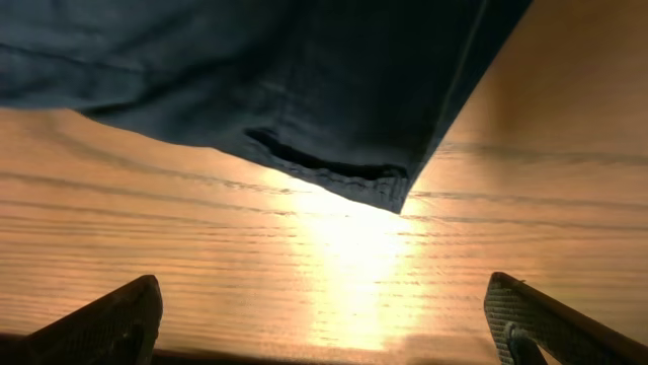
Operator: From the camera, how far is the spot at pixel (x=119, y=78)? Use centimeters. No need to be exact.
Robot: The spot at pixel (x=119, y=78) sits about 11 centimetres away.
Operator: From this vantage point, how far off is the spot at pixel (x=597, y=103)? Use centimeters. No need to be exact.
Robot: 10 centimetres or so.
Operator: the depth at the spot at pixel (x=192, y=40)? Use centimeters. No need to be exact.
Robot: Roughly 11 centimetres.
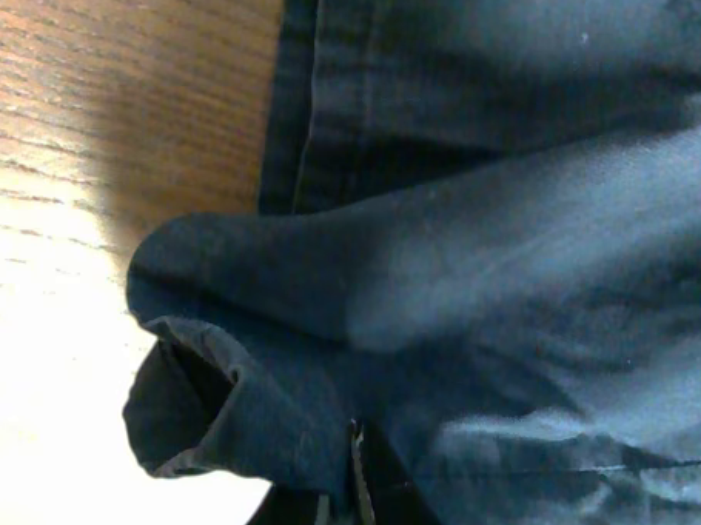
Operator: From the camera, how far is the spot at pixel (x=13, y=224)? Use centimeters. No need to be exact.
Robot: The spot at pixel (x=13, y=224) sits about 11 centimetres away.
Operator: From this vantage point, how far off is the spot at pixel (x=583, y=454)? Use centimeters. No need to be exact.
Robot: 16 centimetres or so.
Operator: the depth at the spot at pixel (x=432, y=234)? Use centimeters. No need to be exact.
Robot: Roughly 13 centimetres.
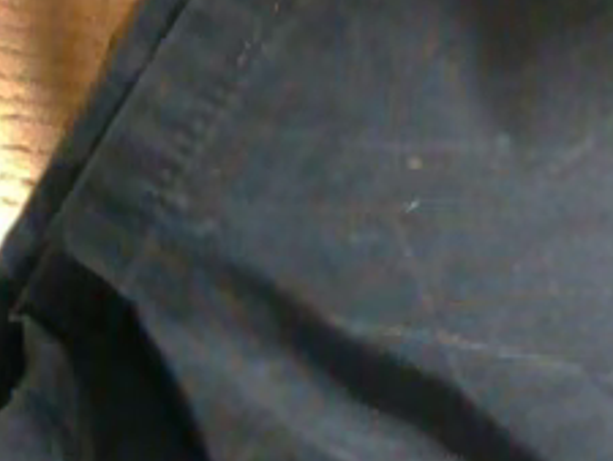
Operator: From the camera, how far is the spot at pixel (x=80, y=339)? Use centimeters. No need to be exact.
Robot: The spot at pixel (x=80, y=339) sits about 14 centimetres away.
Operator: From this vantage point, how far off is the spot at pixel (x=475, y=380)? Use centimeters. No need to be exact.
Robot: 15 centimetres or so.
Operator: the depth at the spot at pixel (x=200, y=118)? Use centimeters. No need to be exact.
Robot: Roughly 13 centimetres.
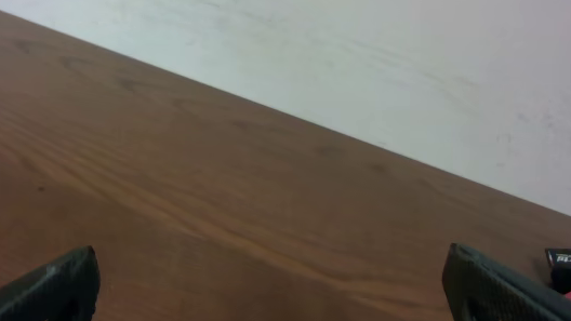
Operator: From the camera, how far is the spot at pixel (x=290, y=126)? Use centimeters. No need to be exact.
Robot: The spot at pixel (x=290, y=126) sits about 58 centimetres away.
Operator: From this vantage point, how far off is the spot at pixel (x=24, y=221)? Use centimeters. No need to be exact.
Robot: 28 centimetres or so.
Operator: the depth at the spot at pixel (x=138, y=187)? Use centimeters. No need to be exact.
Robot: Roughly 36 centimetres.
